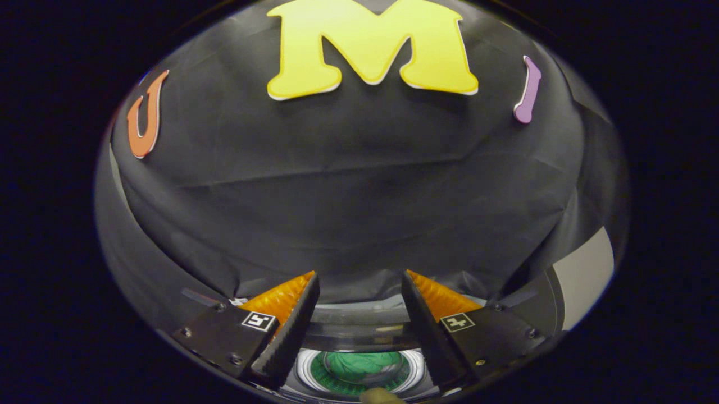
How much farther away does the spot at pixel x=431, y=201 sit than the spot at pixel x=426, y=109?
15.7 cm

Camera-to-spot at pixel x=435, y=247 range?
54.9 cm

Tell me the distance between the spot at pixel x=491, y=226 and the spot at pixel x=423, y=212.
31.9 cm

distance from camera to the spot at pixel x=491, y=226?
51.9 cm

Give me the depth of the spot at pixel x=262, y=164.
28.8 cm

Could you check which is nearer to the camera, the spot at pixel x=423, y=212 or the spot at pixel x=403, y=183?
the spot at pixel x=403, y=183

